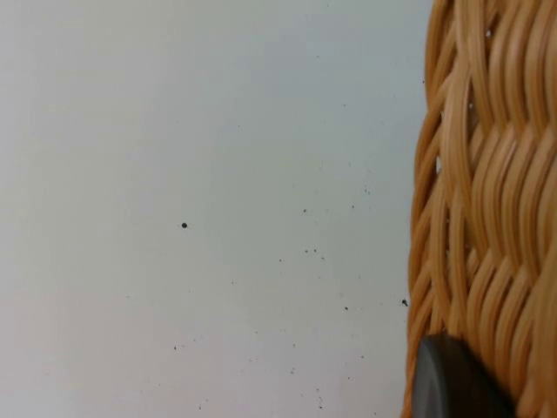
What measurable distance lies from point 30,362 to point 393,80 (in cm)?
20.8

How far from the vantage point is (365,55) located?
269 millimetres

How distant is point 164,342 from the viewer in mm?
222

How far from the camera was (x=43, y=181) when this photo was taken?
0.691ft

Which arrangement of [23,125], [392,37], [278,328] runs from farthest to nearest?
[392,37] → [278,328] → [23,125]

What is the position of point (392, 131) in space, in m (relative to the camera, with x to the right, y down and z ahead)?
(0.056, -0.044, 0.270)

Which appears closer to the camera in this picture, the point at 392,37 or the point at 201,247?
the point at 201,247

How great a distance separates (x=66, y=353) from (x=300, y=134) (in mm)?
137

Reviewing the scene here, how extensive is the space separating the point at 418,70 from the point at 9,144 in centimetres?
19.5

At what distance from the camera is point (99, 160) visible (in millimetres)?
219

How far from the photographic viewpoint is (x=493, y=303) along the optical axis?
8.7 centimetres

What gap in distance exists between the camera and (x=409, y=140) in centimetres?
27.3

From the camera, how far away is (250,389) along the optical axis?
234 mm

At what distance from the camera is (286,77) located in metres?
0.252

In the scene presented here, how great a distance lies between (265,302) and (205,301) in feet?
0.090

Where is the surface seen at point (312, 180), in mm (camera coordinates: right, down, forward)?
(15, -18, 252)

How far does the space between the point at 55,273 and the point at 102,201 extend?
0.033m

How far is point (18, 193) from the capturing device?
0.680 feet

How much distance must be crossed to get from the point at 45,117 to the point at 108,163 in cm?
2.9

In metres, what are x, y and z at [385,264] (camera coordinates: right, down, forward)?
(0.051, 0.022, 0.262)

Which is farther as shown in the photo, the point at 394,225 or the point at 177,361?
the point at 394,225

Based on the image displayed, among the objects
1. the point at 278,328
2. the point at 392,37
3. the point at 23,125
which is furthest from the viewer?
the point at 392,37
